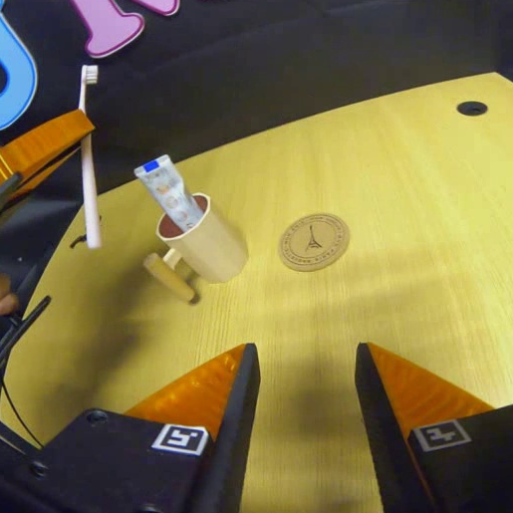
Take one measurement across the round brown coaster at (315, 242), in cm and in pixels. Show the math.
Actual size: about 9.0 cm
Edge pixels: (279, 251), (348, 234)
Apparent size = sqrt((348 - 279)^2 + (251 - 234)^2) = 71 px
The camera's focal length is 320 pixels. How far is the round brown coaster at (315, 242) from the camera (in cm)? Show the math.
Distance from the camera = focal length * actual size / apparent size = 320 * 9.0 / 71 = 40.6 cm
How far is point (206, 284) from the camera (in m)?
0.401
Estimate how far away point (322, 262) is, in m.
0.358
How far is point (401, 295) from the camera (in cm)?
29.1
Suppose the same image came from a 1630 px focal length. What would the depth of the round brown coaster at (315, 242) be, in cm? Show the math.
Distance from the camera = focal length * actual size / apparent size = 1630 * 9.0 / 71 = 206.6 cm
